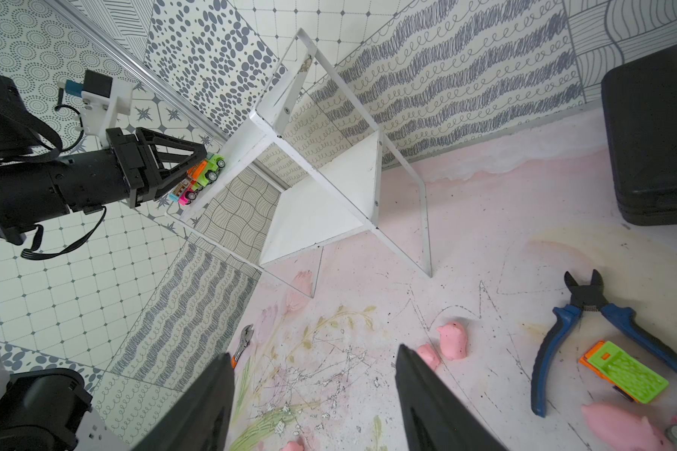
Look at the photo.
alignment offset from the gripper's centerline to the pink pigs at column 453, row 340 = 18.0 cm to the right, then 18.6 cm down
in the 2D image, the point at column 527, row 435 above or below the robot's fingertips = below
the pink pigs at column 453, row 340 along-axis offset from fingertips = 16.6 cm
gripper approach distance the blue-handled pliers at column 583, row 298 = 14.2 cm
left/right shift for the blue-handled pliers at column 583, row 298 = 28.3 cm to the right
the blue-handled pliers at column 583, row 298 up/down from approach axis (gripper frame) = 9.8 cm down
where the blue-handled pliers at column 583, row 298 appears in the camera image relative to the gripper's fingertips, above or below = above
